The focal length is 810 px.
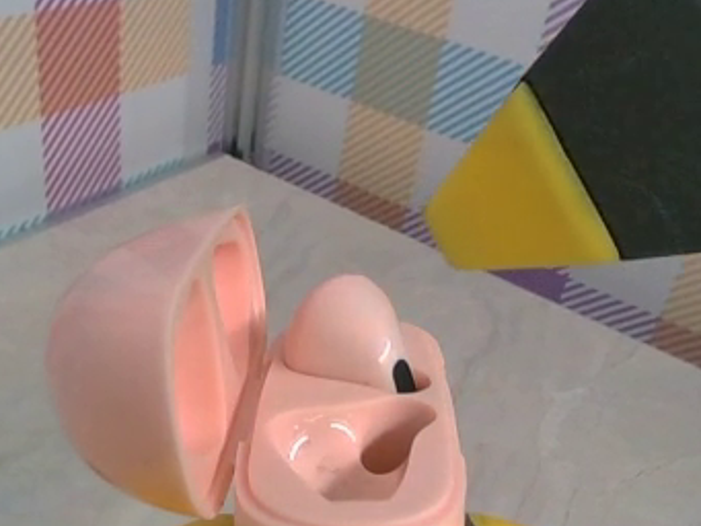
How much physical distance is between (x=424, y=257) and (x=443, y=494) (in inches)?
25.75

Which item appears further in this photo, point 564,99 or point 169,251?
point 564,99

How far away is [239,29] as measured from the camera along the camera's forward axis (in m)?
0.826

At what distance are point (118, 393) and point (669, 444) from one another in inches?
21.63

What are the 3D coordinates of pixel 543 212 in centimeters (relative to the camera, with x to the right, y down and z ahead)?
(3.5, -0.9, 14.8)

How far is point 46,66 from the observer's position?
0.649 metres

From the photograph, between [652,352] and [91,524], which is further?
[652,352]

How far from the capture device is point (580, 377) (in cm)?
60.8

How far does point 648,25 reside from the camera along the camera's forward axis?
0.133 meters

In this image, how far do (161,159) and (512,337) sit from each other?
40.0 centimetres

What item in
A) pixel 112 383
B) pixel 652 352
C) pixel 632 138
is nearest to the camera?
pixel 112 383

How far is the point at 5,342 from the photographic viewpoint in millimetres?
539

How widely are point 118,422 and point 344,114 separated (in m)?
0.776

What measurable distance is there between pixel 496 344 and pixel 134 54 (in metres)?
0.411

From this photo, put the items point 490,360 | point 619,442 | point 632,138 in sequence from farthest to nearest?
point 490,360, point 619,442, point 632,138

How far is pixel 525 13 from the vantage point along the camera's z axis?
693 mm

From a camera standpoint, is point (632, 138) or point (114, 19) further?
point (114, 19)

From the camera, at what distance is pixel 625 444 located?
55.0 centimetres

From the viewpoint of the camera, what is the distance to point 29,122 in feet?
2.149

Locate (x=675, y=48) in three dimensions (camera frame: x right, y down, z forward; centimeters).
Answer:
(5.3, -3.5, 13.2)

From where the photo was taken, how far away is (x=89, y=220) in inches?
27.15

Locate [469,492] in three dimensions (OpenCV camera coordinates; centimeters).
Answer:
(7.2, 13.9, 49.0)

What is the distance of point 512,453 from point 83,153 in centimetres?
45.2
